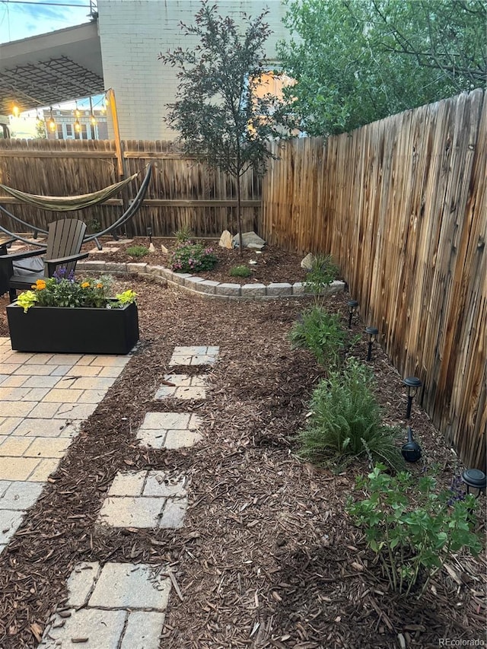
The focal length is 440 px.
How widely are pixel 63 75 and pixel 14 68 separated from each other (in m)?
1.98

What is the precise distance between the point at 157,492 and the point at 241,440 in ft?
1.80

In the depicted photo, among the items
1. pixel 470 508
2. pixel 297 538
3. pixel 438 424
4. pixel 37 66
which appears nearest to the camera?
pixel 470 508

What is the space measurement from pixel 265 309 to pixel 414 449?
263 cm

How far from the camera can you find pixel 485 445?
5.90 ft

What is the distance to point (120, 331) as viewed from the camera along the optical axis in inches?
138

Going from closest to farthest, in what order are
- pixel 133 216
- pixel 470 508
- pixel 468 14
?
pixel 470 508 → pixel 468 14 → pixel 133 216

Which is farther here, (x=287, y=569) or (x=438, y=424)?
(x=438, y=424)

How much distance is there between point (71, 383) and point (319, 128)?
3834mm

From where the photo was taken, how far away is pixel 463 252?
2010 millimetres

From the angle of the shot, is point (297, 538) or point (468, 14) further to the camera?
point (468, 14)

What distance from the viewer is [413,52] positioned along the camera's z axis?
286 cm

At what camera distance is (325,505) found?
1844 millimetres

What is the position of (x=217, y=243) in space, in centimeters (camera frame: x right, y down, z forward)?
(-42, -132, 705)

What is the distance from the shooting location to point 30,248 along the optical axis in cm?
704

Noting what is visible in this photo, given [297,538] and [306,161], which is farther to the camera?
[306,161]

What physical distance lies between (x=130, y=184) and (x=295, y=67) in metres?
3.54

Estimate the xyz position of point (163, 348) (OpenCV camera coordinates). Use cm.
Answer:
(-67, 21, 370)

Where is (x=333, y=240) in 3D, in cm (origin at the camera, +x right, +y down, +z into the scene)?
(99, -93, 481)

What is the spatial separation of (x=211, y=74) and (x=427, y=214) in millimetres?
3712

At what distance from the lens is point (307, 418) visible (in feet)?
8.25

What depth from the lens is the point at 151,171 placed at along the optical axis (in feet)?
21.5

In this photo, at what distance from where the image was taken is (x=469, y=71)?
271 cm
